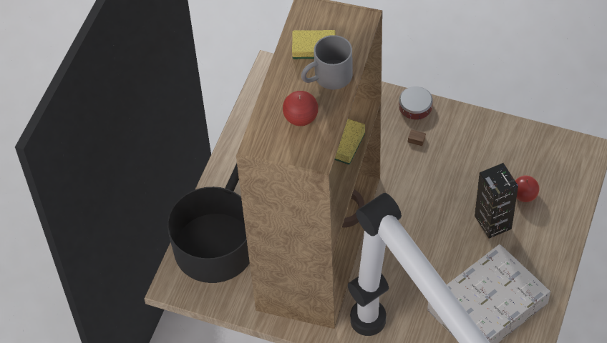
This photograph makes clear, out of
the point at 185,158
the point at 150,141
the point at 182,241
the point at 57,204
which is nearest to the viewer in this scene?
the point at 57,204

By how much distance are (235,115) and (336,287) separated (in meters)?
0.568

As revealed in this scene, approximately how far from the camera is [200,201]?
11.783 ft

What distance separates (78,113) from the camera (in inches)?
131.98

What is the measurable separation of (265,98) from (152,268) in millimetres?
1280

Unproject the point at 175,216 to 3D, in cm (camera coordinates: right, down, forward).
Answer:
(-30.2, 10.6, 355.5)

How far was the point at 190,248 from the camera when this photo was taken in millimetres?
3591

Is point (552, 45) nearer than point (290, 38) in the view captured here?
No

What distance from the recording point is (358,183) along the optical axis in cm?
367.6

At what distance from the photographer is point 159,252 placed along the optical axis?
4.226 metres

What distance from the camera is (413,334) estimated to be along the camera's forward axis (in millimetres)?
3447

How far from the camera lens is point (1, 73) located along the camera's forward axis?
493.3 centimetres

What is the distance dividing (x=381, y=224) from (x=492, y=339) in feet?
1.766

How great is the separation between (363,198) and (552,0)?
5.455ft

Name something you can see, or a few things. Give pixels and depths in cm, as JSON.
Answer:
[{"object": "box", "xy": [496, 200], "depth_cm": 344.5}, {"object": "block", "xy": [416, 137], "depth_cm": 372.9}]

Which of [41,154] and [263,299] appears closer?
[41,154]

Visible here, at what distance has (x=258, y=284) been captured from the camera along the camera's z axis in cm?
338.5

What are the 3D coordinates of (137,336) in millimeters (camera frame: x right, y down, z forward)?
(-468, 464, 4227)
